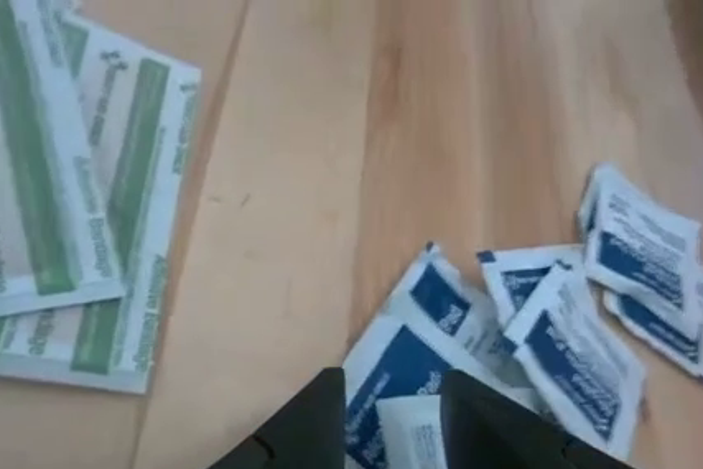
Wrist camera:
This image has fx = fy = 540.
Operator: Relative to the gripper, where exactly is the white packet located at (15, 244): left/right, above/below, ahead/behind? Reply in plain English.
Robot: To get to the white packet located at (15, 244): 7.9 centimeters to the left, 2.7 centimeters up and 1.1 centimeters forward.
